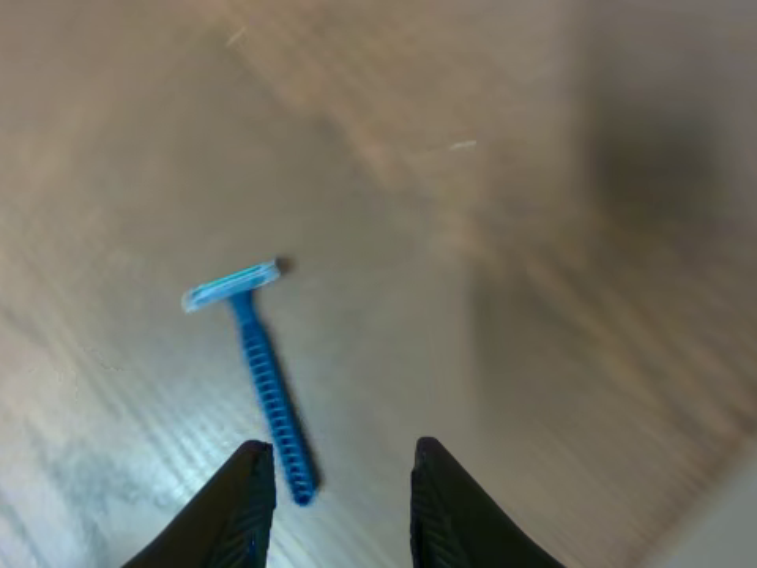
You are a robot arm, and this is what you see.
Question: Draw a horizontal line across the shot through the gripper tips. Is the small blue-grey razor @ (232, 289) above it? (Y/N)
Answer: Y

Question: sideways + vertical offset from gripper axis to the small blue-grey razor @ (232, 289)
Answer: left by 49 millimeters / down by 45 millimeters

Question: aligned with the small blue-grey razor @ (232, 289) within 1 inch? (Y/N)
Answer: N

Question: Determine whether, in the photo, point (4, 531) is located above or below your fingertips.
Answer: below

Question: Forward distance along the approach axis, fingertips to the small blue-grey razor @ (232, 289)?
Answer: 163 millimeters

